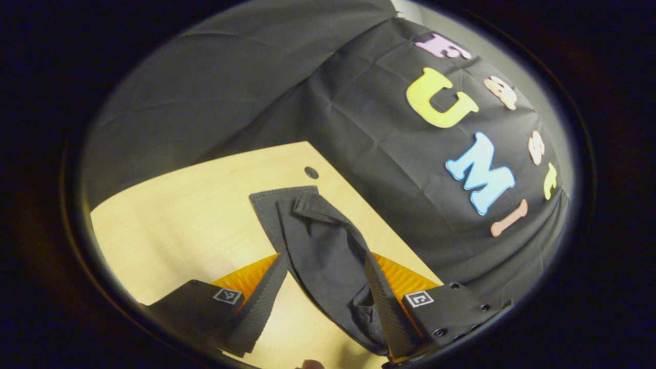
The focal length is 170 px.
### Which is nearest the camera out of the point at (435, 195) and the light wooden table at pixel (195, 215)?
light wooden table at pixel (195, 215)

### With the point at (188, 206) as zero, what's the depth of the point at (281, 147), in cm?
34

### Given the point at (247, 249) and the point at (370, 239), return the one farther from the camera.
point at (370, 239)

### how much deeper in the frame is the point at (453, 250) than the point at (188, 182)
Give it in cm.
42

### Distance of the light wooden table at pixel (195, 215) relative to the point at (188, 206), in cm?
3

### Estimate how far the point at (188, 182) lies from the point at (370, 239) in the physical scene. Give it in cm.
56

### Report the point-to-point distance between the point at (247, 249) and the point at (435, 195). Give it in cm.
81

